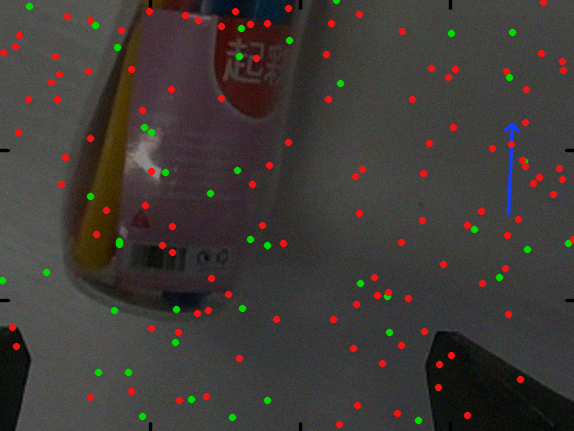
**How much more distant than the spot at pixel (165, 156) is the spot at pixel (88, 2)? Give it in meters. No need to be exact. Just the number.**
0.03

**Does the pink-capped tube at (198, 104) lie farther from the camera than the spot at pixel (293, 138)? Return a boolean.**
False

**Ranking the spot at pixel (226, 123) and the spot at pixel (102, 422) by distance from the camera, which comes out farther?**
spot at pixel (102, 422)

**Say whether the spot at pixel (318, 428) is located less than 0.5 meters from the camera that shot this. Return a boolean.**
True

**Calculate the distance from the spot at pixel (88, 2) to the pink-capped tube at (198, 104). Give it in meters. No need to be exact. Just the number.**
0.06

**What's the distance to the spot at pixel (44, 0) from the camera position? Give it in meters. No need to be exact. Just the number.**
0.19

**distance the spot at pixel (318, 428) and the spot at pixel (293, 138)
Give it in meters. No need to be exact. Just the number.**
0.08

